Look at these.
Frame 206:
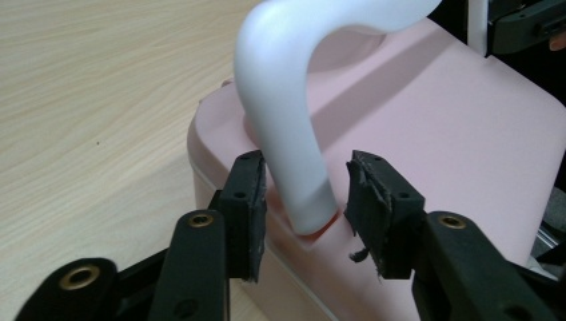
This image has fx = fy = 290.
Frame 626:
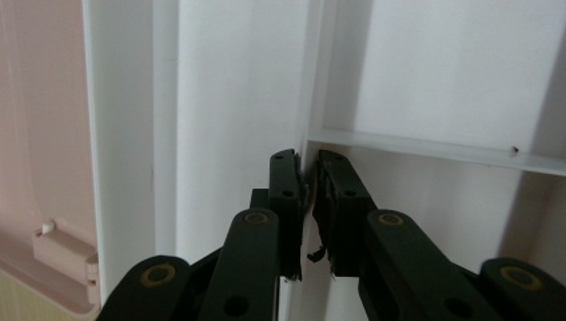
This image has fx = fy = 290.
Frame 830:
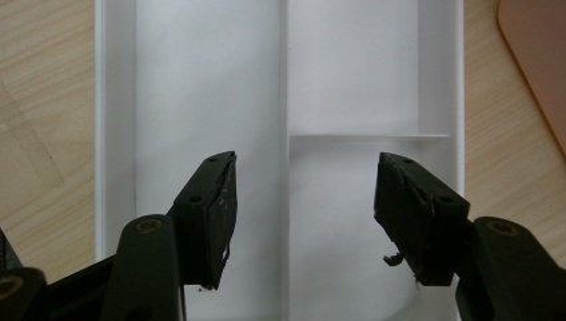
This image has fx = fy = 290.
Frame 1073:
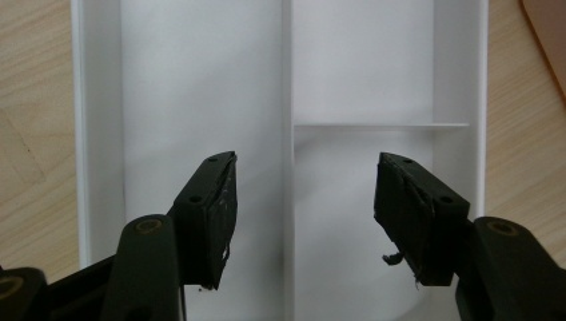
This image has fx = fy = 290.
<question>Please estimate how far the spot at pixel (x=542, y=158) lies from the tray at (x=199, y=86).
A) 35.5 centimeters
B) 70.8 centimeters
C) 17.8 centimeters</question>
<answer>C</answer>
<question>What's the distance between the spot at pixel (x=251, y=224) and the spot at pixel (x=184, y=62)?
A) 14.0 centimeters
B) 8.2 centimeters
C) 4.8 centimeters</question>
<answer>B</answer>
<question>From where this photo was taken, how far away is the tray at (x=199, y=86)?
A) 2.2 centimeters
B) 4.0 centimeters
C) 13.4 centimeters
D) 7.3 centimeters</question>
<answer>C</answer>
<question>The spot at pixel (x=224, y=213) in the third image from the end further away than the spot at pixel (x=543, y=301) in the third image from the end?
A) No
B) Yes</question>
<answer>B</answer>
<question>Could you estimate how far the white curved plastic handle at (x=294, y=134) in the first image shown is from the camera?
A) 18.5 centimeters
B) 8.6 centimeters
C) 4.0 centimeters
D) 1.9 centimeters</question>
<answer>B</answer>
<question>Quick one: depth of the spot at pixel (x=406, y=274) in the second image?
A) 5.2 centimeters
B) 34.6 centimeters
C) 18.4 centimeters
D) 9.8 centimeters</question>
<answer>A</answer>
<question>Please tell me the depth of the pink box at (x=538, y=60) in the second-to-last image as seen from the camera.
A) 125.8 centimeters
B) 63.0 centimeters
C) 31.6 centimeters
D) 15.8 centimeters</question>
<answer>D</answer>
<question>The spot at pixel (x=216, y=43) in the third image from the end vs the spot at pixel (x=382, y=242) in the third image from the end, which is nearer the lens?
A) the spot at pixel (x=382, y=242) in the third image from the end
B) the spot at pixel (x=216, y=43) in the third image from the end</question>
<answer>A</answer>
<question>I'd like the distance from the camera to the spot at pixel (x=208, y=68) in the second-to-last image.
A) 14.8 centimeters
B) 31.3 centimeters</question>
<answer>A</answer>
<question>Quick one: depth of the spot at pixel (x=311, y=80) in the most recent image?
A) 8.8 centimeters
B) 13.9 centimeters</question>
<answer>B</answer>
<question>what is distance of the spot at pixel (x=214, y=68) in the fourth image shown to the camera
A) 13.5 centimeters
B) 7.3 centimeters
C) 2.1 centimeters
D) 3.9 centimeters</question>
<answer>A</answer>
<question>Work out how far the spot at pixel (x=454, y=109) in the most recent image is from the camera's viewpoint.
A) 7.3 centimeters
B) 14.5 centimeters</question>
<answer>B</answer>
